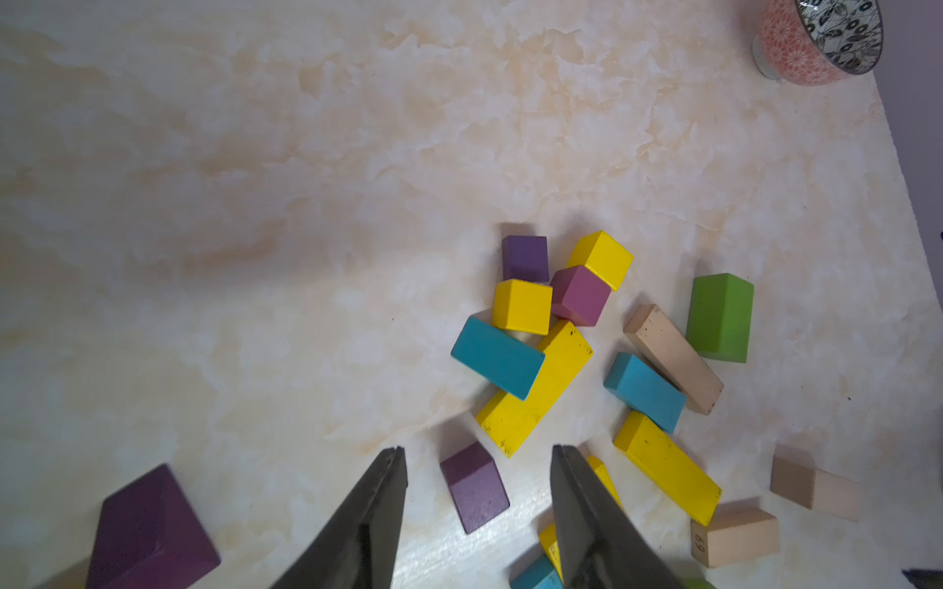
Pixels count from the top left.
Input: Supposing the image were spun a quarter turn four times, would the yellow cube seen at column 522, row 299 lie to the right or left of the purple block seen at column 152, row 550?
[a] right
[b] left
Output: [a]
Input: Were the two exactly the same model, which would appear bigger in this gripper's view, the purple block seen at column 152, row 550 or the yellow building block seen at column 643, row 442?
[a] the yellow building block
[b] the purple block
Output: [b]
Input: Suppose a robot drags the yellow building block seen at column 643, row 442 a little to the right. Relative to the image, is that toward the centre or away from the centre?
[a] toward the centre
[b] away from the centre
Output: [b]
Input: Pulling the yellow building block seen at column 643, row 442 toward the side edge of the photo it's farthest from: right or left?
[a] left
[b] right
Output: [a]
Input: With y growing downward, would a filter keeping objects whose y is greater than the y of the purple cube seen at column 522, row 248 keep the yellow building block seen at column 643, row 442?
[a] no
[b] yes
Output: [b]
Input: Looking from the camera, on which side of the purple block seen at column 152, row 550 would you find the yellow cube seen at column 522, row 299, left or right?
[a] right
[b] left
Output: [a]
